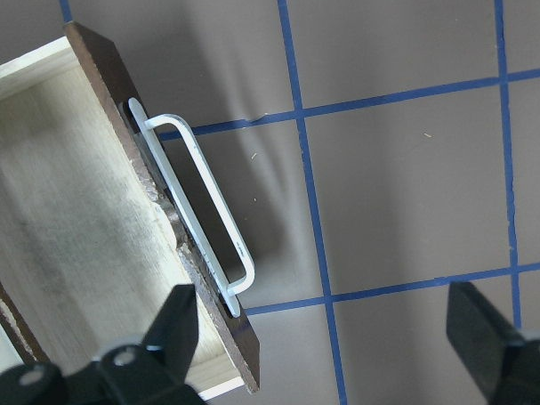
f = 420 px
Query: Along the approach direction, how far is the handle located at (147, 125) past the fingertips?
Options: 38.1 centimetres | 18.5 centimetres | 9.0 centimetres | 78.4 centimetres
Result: 18.5 centimetres
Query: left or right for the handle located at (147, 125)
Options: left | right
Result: left
